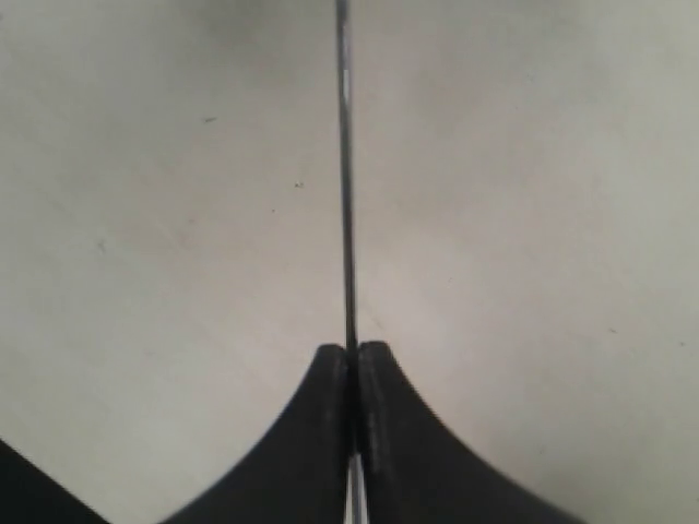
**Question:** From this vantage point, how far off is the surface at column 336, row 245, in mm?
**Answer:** From where the picture was taken, the surface at column 336, row 245 is about 209 mm away.

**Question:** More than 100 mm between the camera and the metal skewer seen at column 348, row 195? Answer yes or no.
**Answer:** Yes

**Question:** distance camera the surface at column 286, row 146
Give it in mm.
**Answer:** The camera's distance to the surface at column 286, row 146 comes out to 199 mm.

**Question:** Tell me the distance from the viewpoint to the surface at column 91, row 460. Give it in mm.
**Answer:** Seen from the camera, the surface at column 91, row 460 lies at a depth of 234 mm.

